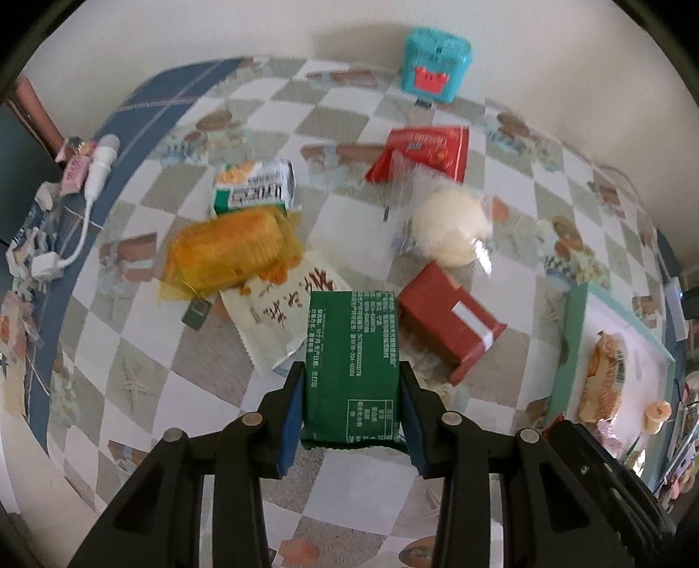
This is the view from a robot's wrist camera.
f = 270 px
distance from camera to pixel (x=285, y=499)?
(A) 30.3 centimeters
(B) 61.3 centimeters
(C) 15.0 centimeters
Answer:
(C)
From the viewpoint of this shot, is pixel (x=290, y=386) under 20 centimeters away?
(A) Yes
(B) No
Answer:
(A)
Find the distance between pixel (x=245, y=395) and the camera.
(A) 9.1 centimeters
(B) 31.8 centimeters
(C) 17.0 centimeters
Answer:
(C)
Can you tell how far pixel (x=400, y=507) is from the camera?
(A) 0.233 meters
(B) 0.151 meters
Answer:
(B)
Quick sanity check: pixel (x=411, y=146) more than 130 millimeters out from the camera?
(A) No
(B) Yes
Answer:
(B)
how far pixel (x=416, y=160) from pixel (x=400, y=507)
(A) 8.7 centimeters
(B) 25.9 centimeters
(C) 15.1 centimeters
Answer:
(B)
